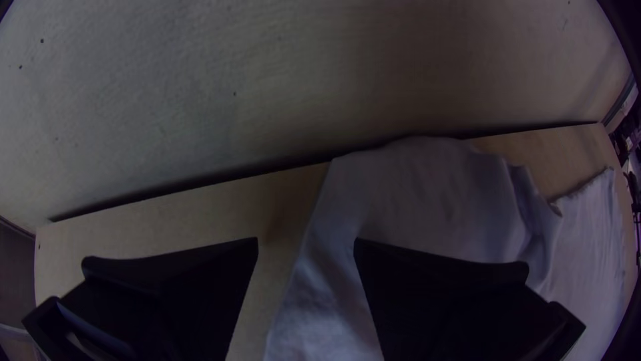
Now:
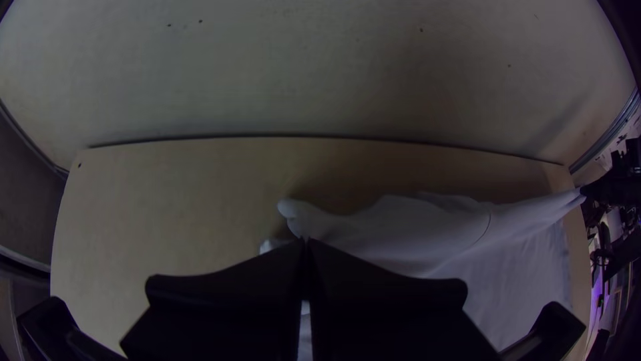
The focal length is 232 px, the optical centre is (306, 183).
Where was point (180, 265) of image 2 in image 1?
out of view
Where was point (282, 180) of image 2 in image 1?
hidden
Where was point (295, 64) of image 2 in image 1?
[192, 31]
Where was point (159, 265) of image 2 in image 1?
out of view
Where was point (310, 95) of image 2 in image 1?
[253, 85]
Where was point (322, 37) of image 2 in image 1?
out of view
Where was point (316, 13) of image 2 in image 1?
out of view
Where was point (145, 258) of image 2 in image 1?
out of view
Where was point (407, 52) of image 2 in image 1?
out of view
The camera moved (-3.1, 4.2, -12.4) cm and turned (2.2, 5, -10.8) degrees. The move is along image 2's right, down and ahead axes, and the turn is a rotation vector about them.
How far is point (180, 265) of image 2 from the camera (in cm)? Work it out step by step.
Match in image 1: out of view, so can't triangulate
Depth ≈ 18.3 cm
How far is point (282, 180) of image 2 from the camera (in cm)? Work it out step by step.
Match in image 1: hidden, so can't triangulate
Depth ≈ 23.5 cm
